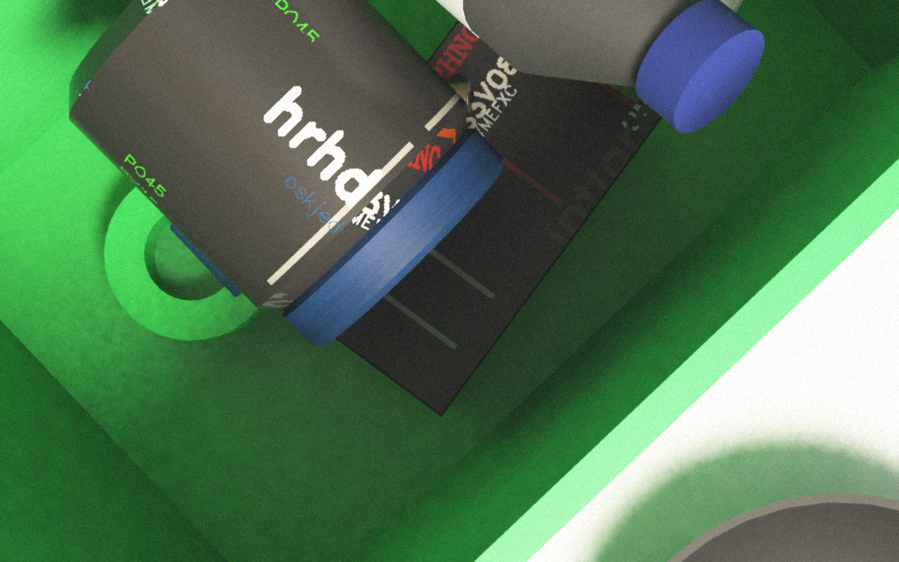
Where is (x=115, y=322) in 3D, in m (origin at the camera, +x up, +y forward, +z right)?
(-0.014, 0.544, -0.118)

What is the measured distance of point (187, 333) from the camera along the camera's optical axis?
0.525 metres

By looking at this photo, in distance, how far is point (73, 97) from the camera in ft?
1.325

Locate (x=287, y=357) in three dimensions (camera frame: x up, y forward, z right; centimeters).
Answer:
(-2.7, 54.4, -5.7)

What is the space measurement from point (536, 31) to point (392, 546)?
0.602ft

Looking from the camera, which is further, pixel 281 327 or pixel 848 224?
pixel 281 327

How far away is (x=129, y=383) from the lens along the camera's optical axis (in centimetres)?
54.4

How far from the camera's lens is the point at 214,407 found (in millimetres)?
544

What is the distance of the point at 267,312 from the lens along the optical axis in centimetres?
54.4

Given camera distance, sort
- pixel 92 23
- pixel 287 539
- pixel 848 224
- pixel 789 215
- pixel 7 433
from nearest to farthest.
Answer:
pixel 848 224 → pixel 789 215 → pixel 7 433 → pixel 92 23 → pixel 287 539

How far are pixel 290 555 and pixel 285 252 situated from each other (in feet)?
0.592

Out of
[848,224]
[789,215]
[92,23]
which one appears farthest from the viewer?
[92,23]

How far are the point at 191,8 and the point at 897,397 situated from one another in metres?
0.297

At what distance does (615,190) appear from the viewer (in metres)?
0.545

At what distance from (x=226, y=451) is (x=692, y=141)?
0.648 ft

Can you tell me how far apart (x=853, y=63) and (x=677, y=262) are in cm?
10.0

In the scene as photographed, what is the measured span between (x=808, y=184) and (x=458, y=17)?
0.345 feet

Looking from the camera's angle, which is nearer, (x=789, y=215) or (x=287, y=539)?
(x=789, y=215)

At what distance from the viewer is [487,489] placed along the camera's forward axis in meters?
0.412

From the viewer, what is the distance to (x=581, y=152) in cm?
47.2

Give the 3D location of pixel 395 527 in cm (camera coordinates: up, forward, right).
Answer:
(-8.4, 52.5, -1.8)

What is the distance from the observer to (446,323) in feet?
1.547
